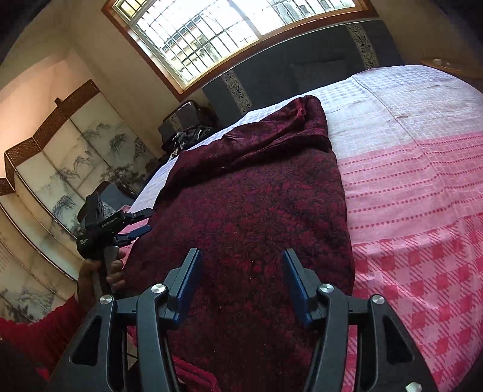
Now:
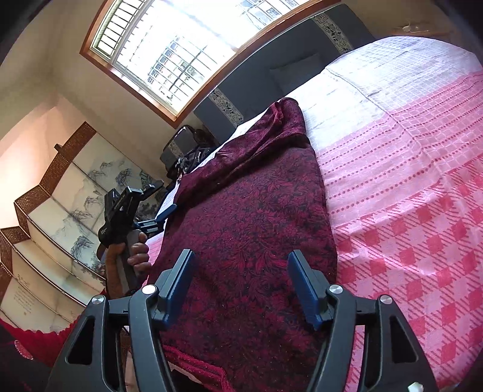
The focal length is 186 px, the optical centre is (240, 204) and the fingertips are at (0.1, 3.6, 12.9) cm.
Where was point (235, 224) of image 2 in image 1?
[241, 217]
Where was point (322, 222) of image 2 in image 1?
[346, 239]
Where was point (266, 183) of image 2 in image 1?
[280, 179]
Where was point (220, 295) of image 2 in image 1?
[217, 294]
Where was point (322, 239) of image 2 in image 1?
[343, 257]
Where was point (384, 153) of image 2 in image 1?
[408, 181]
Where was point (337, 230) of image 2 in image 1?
[355, 248]
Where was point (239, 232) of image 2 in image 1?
[245, 228]
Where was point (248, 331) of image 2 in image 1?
[249, 340]
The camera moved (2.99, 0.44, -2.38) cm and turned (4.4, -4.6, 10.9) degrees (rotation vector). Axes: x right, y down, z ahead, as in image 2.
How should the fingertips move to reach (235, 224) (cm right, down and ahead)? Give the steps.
Match in image 1: (241, 217)
Lens distortion: small
Corrected for the turn = (241, 217) rotated by (-4.4, 4.6, -10.9) degrees = (260, 230)
Shift in x = 260 - 235 = 25 px
Pixels from centre = 260 - 240 = 20 px
Depth = (focal length · move right - pixels from centre · move ahead) / shift = (186 · 2.99 - 20 · (-2.38)) / 25 = (556.14 - (-47.6)) / 25 = 603.74 / 25 = 24.1 cm
Right of the camera = (x - centre x) · depth / focal length = (235 - 240) · 24.1 / 186 = -0.6 cm
Down from the camera = (y - centre y) · depth / focal length = (224 - 204) · 24.1 / 186 = 2.6 cm
From the fingertips = (right, down, depth) - fingertips = (-0.6, 2.6, 24.1) - (0.1, 3.6, 12.9) = (-0.7, -1.0, 11.2) cm
Between the fingers? no
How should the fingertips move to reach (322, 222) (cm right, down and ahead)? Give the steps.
Match in image 1: (346, 239)
Lens distortion: too large to triangulate
Estimated depth ≈ 14.8 cm
Right of the camera ≈ 7.0 cm
Down from the camera ≈ 1.6 cm
From the fingertips = (right, down, depth) - fingertips = (7.0, 1.6, 14.8) - (0.1, 3.6, 12.9) = (6.9, -2.0, 1.9) cm
Between the fingers? no
